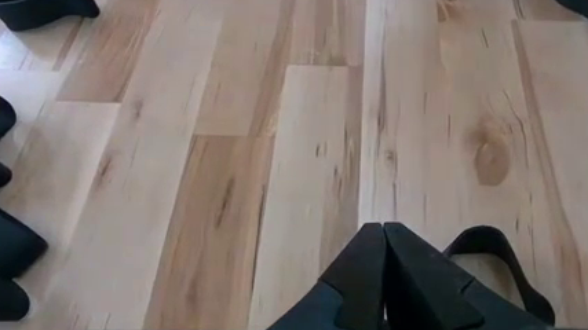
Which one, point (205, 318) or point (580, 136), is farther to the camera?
point (580, 136)

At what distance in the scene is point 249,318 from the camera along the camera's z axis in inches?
7.44

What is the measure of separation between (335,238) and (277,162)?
0.050 meters

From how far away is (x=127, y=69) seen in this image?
0.268m

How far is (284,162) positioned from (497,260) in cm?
11.0

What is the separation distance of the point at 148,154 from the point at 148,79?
0.169 feet

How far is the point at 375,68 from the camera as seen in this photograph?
249 mm

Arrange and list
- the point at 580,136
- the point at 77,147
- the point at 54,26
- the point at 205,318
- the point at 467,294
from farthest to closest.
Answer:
the point at 54,26, the point at 77,147, the point at 580,136, the point at 205,318, the point at 467,294

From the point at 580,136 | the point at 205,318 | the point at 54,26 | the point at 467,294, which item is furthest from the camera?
the point at 54,26

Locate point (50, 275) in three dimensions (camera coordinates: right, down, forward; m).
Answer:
(-0.107, 0.049, 0.209)

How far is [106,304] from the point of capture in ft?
0.655

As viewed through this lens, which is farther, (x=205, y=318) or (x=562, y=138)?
(x=562, y=138)

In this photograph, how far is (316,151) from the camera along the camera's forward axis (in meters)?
0.226

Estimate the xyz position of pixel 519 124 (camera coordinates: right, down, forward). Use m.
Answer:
(0.117, -0.021, 0.220)

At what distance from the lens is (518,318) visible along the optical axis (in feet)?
0.190

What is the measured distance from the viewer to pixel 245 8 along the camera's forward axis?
285mm

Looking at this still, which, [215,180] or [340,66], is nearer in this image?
[215,180]

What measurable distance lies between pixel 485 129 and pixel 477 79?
1.35 inches

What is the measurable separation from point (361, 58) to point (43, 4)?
0.630 feet

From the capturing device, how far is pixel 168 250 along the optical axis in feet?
0.685

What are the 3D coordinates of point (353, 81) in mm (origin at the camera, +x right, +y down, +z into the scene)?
(33, -46, 246)

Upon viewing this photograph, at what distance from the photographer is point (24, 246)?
20.7 centimetres

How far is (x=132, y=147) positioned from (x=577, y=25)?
26.4 centimetres
